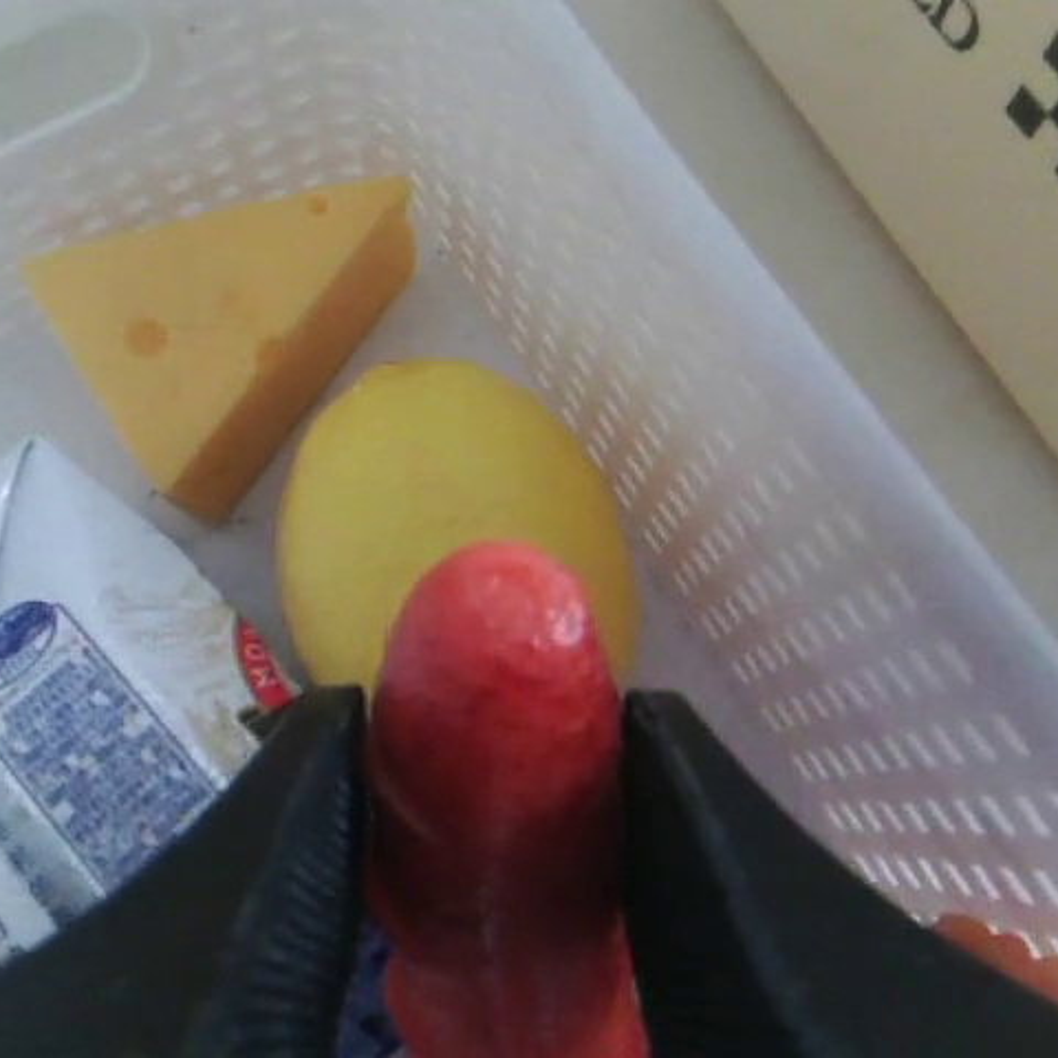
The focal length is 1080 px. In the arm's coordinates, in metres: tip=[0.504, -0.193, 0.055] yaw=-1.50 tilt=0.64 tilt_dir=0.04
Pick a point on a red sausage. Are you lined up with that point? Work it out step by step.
Red sausage: at (499, 770)
Going straight down, the gripper lands at: (505, 769)
Gap right in the picture ≈ -0.002 m
Gap up in the picture ≈ -0.001 m
Picture right, in the arm's axes = (cos(yaw), sin(yaw)) = (cos(-1.50), sin(-1.50)) = (0.071, -0.997)
Picture up, in the arm's axes = (-sin(yaw), cos(yaw)) = (0.997, 0.071)
Move = gap right · picture right + gap up · picture up = -0.002 · (0.071, -0.997) + (-0.001) · (0.997, 0.071) = (-0.001, 0.002) m
New position = tip + move = (0.504, -0.193) + (-0.001, 0.002) = (0.503, -0.191) m
Distance to move = √((-0.001)² + 0.002²) = 0.002 m
Lined up (within 0.02 m)? 0.002 < 0.02, so yes
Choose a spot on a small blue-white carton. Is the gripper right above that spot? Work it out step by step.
Small blue-white carton: at (31, 682)
Going straight down, the gripper lands at: (505, 769)
Gap right in the picture ≈ -0.063 m
Gap up in the picture ≈ 0.012 m
Picture right, in the arm's axes = (cos(yaw), sin(yaw)) = (cos(-1.50), sin(-1.50)) = (0.071, -0.997)
Picture up, in the arm's axes = (-sin(yaw), cos(yaw)) = (0.997, 0.071)
Move = gap right · picture right + gap up · picture up = -0.063 · (0.071, -0.997) + 0.012 · (0.997, 0.071) = (0.007, 0.064) m
New position = tip + move = (0.504, -0.193) + (0.007, 0.064) = (0.511, -0.129) m
Distance to move = √(0.007² + 0.064²) = 0.064 m
Lined up (within 0.02 m)? 0.064 ≥ 0.02, so no
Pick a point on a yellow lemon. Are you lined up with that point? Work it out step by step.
Yellow lemon: at (450, 519)
Going straight down, the gripper lands at: (505, 769)
Gap right in the picture ≈ -0.008 m
Gap up in the picture ≈ 0.035 m
Picture right, in the arm's axes = (cos(yaw), sin(yaw)) = (cos(-1.50), sin(-1.50)) = (0.071, -0.997)
Picture up, in the arm's axes = (-sin(yaw), cos(yaw)) = (0.997, 0.071)
Move = gap right · picture right + gap up · picture up = -0.008 · (0.071, -0.997) + 0.035 · (0.997, 0.071) = (0.034, 0.010) m
New position = tip + move = (0.504, -0.193) + (0.034, 0.010) = (0.538, -0.183) m
Distance to move = √(0.034² + 0.010²) = 0.035 m
Lined up (within 0.02 m)? 0.035 ≥ 0.02, so no
